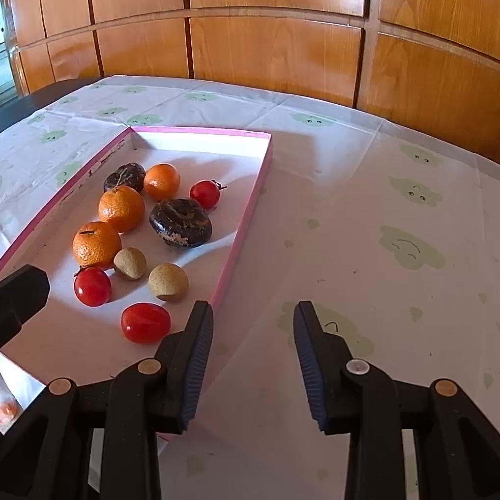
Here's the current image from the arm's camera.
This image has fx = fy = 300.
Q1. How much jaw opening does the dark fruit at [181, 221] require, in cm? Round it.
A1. That'd be about 5cm.

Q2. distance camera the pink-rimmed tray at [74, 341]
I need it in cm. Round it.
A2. I'd estimate 17cm.

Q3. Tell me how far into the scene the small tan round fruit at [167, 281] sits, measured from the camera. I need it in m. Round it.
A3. Depth: 0.19m.

